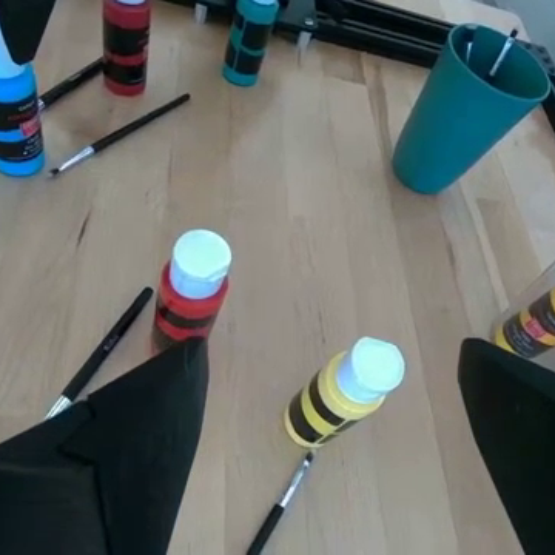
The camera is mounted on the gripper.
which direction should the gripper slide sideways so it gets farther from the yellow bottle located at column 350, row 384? left
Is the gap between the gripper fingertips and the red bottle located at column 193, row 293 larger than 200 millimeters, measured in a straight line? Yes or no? no
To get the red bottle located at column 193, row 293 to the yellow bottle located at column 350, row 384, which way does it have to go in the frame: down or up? down
